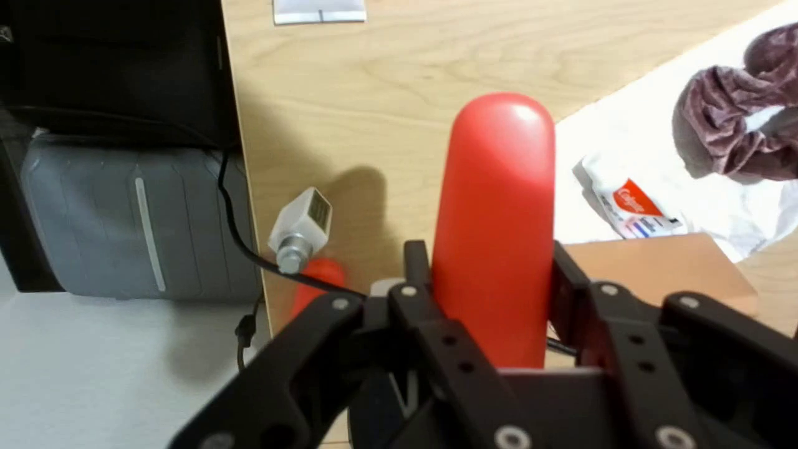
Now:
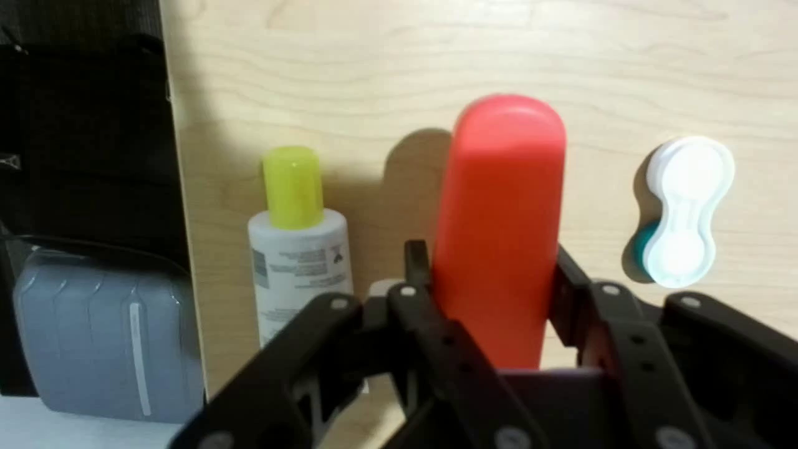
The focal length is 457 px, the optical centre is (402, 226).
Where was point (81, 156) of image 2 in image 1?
[70, 19]
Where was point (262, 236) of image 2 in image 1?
out of view
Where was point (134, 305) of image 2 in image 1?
[139, 180]
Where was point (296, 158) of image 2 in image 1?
out of view
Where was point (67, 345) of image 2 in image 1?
[78, 225]
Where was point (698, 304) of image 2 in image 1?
on the gripper
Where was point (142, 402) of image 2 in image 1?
[156, 277]
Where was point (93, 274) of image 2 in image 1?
[95, 152]
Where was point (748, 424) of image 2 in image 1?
on the gripper
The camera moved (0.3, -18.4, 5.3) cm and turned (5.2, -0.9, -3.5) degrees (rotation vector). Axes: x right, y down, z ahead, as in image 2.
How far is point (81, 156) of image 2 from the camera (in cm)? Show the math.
Match in image 1: (70, 19)
Lens distortion: small
With the camera's turn undone = (70, 19) rotated by (-5.2, 0.9, 3.5) degrees = (104, 51)
Disparity in y = 51 - 156 = -105 px
Pixels from centre = 51 - 226 = -175 px
Depth = (focal length * move down - pixels from centre * move ahead) / disparity = (457 * (-18.4) - (-175) * 5.3) / (-105) = (-8408.8 - (-927.5)) / (-105) = -7481.3 / (-105) = 71.3 cm
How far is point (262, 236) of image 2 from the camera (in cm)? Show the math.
Match in image 1: out of view, so can't triangulate
Depth ~ 18.2 cm
